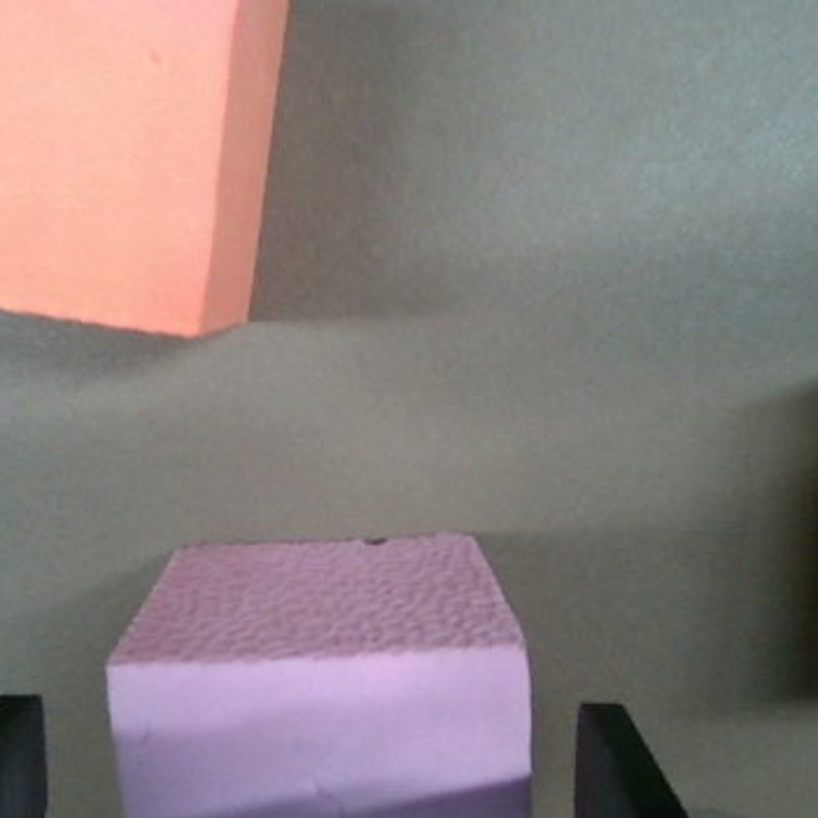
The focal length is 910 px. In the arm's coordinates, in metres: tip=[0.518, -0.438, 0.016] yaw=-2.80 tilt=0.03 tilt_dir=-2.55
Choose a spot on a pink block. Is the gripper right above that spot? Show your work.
Pink block: at (322, 737)
Going straight down, the gripper lands at: (311, 747)
Offset right in the picture ~ 0.003 m
Offset up in the picture ~ 0.018 m
Picture right, in the arm's axes = (cos(yaw), sin(yaw)) = (cos(-2.80), sin(-2.80)) = (-0.942, -0.335)
Picture up, in the arm's axes = (-sin(yaw), cos(yaw)) = (0.335, -0.942)
Move = offset right * picture right + offset up * picture up = 0.003 * (-0.942, -0.335) + 0.018 * (0.335, -0.942) = (0.003, -0.018) m
New position = tip + move = (0.518, -0.438) + (0.003, -0.018) = (0.521, -0.456) m
Length of the move = sqrt(0.003**2 + (-0.018)**2) = 0.018 m
Lined up (within 0.02 m)? 0.018 < 0.02, so yes
